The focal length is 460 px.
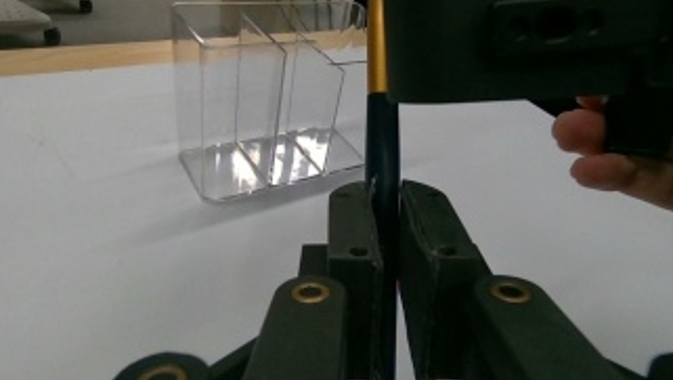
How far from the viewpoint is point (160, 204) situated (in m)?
0.274

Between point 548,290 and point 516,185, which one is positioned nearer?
point 548,290

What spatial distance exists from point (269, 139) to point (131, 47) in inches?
11.27

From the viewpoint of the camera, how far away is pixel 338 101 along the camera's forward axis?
0.285 meters

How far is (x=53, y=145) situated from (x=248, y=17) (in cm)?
15.4

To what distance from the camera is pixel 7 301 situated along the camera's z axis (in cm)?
20.8

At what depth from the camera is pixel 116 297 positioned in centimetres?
22.0

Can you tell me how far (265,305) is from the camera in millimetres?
231

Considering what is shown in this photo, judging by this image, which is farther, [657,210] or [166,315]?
[657,210]

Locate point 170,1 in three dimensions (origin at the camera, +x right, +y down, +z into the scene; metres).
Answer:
(-0.774, -0.881, 2.128)

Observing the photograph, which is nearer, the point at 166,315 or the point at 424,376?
the point at 424,376

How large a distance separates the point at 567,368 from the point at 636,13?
0.055 m

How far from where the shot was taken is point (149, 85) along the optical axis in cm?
37.8

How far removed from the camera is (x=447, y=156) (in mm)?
375

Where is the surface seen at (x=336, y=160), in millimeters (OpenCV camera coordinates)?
(0, -21, 321)

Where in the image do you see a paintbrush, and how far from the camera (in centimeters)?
(382, 141), 9.2 centimeters

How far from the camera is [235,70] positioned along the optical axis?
0.232 meters

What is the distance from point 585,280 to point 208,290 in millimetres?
231
